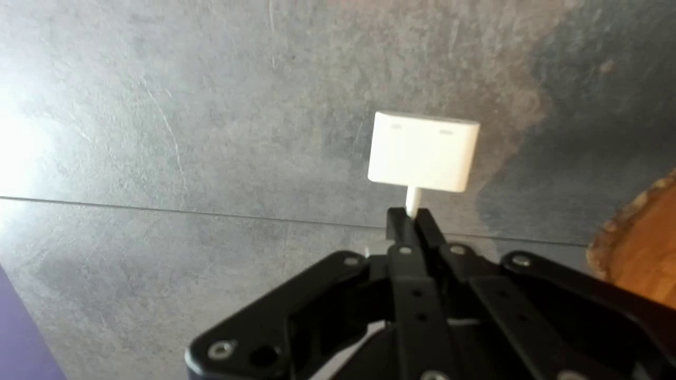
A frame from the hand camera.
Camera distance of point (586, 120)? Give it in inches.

Around 6.7in

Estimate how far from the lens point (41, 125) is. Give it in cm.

Around 19.8cm

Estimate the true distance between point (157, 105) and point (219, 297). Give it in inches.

Around 5.2in

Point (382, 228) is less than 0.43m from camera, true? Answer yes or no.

Yes

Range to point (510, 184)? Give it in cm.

Around 19.1cm

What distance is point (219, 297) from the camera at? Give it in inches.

Around 10.1in

